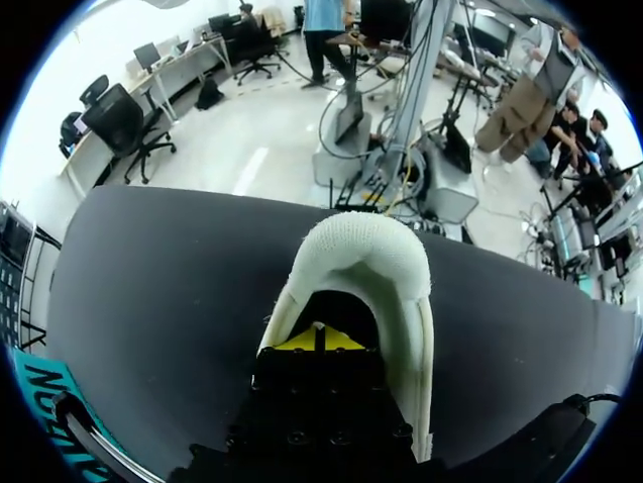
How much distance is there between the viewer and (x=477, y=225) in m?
1.039

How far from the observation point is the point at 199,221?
0.207 m

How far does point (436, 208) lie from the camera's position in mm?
876

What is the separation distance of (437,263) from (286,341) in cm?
15.1

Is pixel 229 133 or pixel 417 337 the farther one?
pixel 229 133

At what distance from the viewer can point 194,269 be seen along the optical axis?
7.18 inches

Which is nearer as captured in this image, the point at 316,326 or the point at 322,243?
the point at 322,243

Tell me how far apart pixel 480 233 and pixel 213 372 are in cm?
137.2

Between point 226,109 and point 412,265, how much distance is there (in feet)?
7.809

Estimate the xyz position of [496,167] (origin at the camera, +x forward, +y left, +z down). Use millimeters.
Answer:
(1284, -1490, -648)

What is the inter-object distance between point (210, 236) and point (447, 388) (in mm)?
266

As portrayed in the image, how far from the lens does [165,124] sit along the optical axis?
1.794m

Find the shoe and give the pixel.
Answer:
(361, 253)

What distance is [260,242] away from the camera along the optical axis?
0.631 feet

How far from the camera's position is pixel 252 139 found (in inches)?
56.63

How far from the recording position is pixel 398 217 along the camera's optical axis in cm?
93.5

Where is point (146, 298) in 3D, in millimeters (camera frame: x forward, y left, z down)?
(169, 191, 61)

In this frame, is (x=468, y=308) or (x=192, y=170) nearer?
(x=468, y=308)
